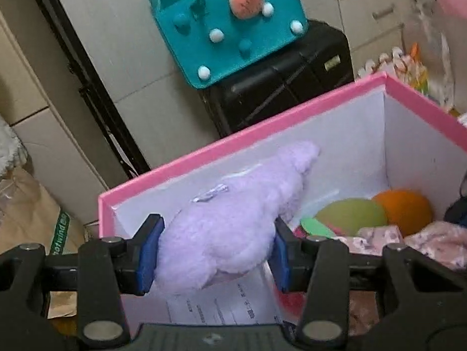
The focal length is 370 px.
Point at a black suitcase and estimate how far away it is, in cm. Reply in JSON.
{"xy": [287, 81], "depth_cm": 78.2}
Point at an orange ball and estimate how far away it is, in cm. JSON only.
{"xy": [403, 208], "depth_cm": 22.7}
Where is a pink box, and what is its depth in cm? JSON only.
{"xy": [430, 107], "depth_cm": 19.1}
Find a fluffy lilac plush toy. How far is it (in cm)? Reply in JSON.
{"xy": [236, 222], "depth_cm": 12.6}
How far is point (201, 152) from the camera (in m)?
0.222
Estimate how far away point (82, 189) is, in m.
1.132
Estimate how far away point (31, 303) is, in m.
0.070
